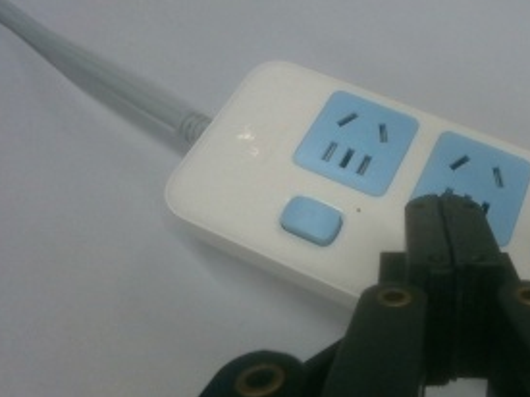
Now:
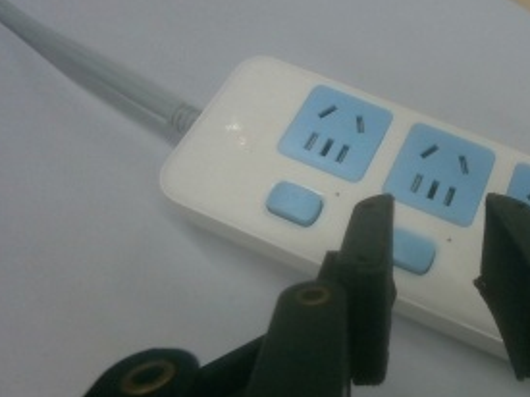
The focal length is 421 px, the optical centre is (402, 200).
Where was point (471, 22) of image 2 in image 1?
[498, 25]
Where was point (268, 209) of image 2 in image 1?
[282, 226]
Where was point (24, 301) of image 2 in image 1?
[17, 325]
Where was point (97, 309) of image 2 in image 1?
[95, 334]
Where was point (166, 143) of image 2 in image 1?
[174, 153]
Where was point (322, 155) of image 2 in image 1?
[342, 166]
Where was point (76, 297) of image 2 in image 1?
[73, 321]
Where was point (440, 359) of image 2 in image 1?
[472, 395]
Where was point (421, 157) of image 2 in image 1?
[450, 168]
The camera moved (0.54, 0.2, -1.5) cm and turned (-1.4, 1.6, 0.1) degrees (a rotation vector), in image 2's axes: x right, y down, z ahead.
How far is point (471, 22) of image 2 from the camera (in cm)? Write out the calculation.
Same point in image 1: (498, 25)
Lens distortion: small
With the camera's turn undone = (498, 25) rotated by (1.4, -1.6, -0.1) degrees = (486, 14)
Parallax in x = 486 - 471 = 15 px
Pixels from centre = 486 - 402 = 84 px
Depth = (focal length * move right - pixels from centre * move ahead) / parallax = (421 * 0.54 - 84 * (-1.5)) / 15 = (227.34 - (-126)) / 15 = 353.34 / 15 = 23.6 cm
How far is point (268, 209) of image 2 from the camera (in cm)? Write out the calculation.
Same point in image 1: (282, 226)
Lens distortion: small
With the camera's turn undone = (282, 226) rotated by (1.4, -1.6, -0.1) degrees = (269, 216)
Parallax in y = 216 - 209 = 7 px, too small to triangulate
Depth by eye ≈ 14.5 cm
